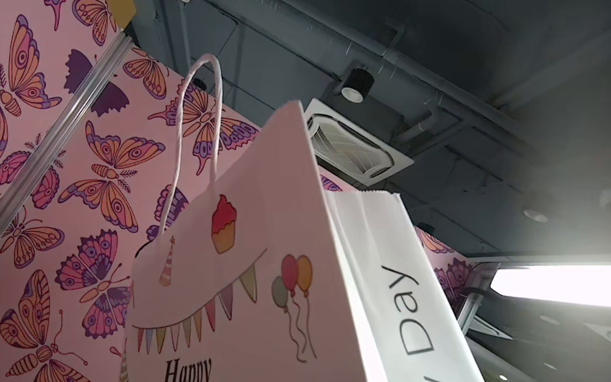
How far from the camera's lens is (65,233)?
2.536 ft

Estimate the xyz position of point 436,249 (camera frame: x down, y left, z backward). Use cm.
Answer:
(13.0, -29.1, -96.3)

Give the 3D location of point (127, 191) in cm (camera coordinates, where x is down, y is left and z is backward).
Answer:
(0.0, 42.6, -82.4)

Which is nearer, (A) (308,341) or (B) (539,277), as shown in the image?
(A) (308,341)

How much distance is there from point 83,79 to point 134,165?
227 mm

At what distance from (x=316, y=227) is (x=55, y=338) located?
0.875 meters

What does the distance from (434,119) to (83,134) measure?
229.1cm

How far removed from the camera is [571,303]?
2.337ft

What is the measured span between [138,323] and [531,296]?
77.6cm

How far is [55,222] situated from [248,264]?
84.5cm

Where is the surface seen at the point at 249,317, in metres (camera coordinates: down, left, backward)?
(0.042, 0.021, -0.130)

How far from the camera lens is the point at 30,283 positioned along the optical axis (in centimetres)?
73.6

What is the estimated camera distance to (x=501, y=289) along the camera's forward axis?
2.762 ft

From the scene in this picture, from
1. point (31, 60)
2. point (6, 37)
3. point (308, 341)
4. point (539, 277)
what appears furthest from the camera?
point (539, 277)

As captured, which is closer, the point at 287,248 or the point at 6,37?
the point at 287,248

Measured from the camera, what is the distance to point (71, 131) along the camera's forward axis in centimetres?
80.7

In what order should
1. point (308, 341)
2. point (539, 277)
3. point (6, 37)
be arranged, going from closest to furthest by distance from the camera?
point (308, 341) → point (6, 37) → point (539, 277)

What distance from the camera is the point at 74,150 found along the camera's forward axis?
81.0 cm

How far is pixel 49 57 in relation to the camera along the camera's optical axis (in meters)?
0.681

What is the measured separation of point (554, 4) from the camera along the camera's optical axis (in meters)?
2.273

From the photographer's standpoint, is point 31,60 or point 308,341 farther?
point 31,60

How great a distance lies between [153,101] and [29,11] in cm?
32.2

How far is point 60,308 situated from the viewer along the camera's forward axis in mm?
743
